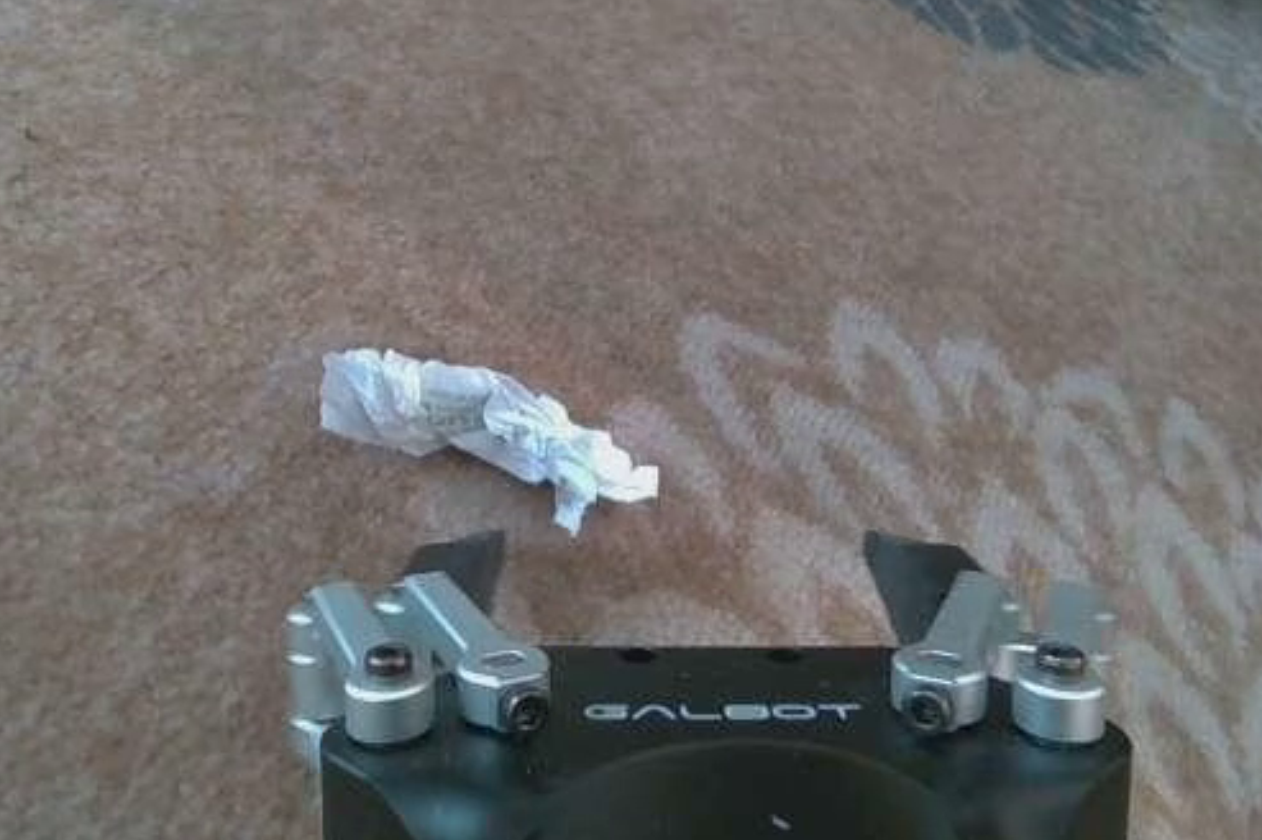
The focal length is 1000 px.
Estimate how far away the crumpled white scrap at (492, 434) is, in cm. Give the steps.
Physical size ≈ 7.6 cm
Edges: (322, 364), (647, 498)
Size in pixels = √((647 - 322)² + (498 - 364)²) = 352 px
Distance from the camera = focal length · physical size / size in pixels = 1000 · 7.6 / 352 = 21.6 cm
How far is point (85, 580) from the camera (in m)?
0.187
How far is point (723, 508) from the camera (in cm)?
25.7
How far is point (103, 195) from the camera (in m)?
0.247
